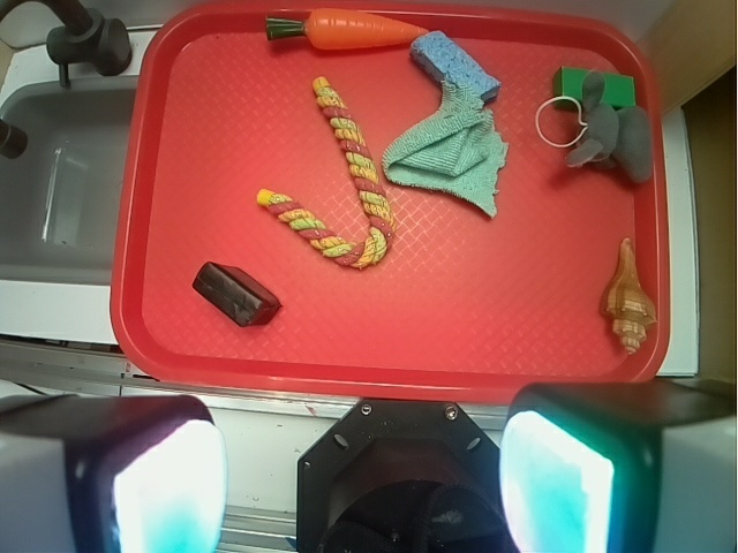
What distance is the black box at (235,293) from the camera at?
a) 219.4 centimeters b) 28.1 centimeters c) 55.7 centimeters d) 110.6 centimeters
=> b) 28.1 centimeters
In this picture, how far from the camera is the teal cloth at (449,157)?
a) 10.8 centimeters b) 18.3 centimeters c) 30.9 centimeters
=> c) 30.9 centimeters
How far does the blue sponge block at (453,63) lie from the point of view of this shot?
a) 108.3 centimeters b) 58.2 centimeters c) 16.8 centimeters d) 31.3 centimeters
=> d) 31.3 centimeters
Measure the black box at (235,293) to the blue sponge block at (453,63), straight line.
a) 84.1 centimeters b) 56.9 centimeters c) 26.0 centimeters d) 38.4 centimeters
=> c) 26.0 centimeters
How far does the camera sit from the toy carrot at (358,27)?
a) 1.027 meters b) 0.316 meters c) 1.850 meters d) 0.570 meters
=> b) 0.316 meters
